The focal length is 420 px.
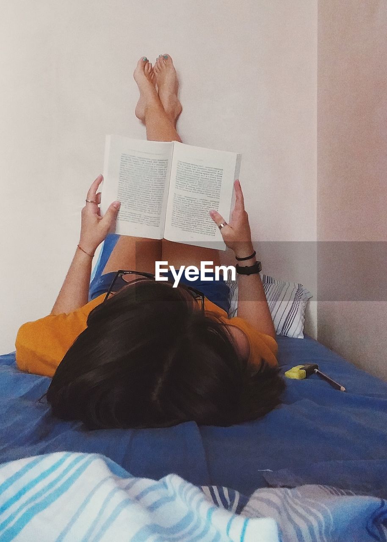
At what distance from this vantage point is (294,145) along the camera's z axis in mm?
1635

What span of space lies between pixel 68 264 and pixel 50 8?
3.05ft

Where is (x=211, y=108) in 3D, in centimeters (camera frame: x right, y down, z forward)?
(7, -62, 160)

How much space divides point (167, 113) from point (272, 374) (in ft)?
3.56

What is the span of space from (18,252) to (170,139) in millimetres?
694

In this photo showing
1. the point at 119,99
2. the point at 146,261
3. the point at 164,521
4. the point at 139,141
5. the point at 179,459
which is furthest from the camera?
the point at 119,99

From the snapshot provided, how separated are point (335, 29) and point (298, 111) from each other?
30cm

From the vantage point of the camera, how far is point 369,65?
116 cm

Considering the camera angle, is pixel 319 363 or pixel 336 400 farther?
pixel 319 363

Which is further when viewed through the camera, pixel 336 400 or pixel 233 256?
pixel 233 256

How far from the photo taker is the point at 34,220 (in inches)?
61.4

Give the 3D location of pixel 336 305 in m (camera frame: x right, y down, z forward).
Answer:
(0.49, 0.12, 1.46)

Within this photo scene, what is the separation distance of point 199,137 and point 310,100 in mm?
455

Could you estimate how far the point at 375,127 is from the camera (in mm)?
1127

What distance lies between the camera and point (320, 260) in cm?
163

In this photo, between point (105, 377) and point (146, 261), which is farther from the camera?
point (146, 261)

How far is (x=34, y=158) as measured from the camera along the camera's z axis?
1.56m

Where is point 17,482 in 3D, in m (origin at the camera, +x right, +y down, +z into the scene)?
(-0.14, 0.17, 0.34)

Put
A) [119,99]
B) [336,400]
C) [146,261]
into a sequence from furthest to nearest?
1. [119,99]
2. [146,261]
3. [336,400]

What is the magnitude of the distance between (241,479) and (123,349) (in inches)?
9.0

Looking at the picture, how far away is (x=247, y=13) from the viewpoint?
1591 mm

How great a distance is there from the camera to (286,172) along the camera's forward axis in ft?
5.38

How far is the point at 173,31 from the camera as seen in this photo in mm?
1570
